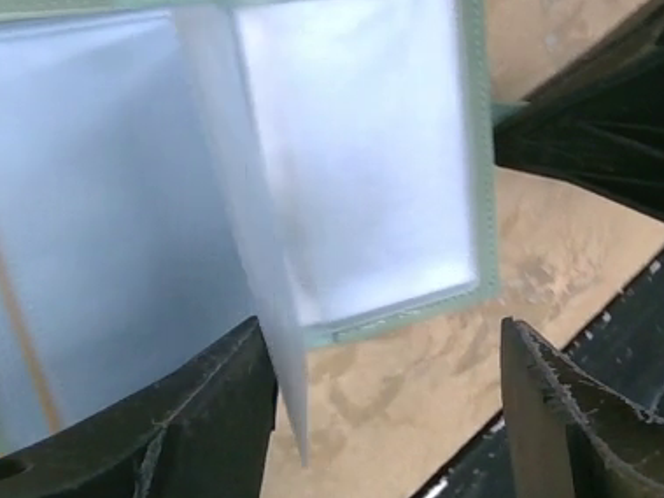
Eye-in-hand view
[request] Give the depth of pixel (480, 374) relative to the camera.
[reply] 10.2 inches
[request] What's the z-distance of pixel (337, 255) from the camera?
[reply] 7.7 inches
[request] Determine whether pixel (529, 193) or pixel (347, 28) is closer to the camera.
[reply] pixel (347, 28)
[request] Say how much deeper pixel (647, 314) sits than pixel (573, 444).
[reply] 9.2 inches
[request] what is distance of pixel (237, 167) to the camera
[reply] 7.0 inches
